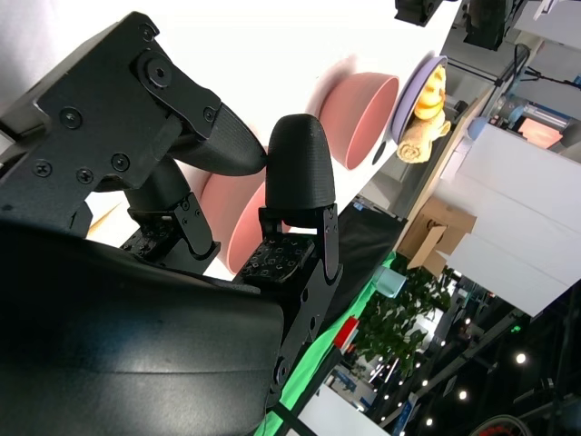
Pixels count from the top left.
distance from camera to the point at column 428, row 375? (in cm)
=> 514 centimeters
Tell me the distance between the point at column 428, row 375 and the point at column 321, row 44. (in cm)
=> 571 centimeters
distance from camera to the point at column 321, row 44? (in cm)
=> 34 centimeters
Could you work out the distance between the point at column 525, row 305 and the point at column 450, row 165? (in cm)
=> 111 centimeters
